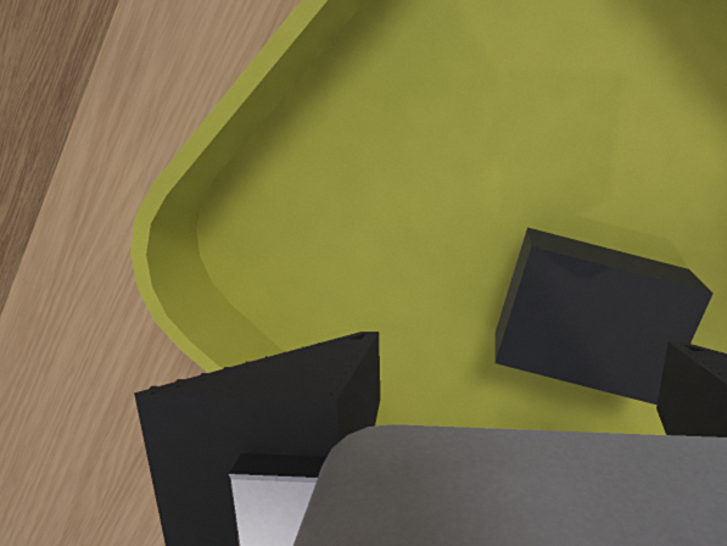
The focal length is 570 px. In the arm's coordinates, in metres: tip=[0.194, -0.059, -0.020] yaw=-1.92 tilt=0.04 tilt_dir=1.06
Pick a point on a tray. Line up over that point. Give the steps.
Tray: pixel (575, 139)
Where the gripper would land: (514, 303)
Offset right in the image ≈ 0.016 m
Offset up in the image ≈ 0.045 m
Image right, in the arm's axes = (cos(yaw), sin(yaw)) = (cos(-1.92), sin(-1.92)) = (-0.342, -0.940)
Image up, in the arm's axes = (-sin(yaw), cos(yaw)) = (0.940, -0.342)
Move = offset right * image right + offset up * image up = 0.016 * (-0.342, -0.940) + 0.045 * (0.940, -0.342) = (0.037, -0.030) m
Goal = tip + move = (0.194, -0.059) + (0.037, -0.030) = (0.231, -0.089) m
Length of the move = sqrt(0.037^2 + (-0.030)^2) = 0.048 m
Lined up already (within 0.02 m)? 0.048 >= 0.02, so no
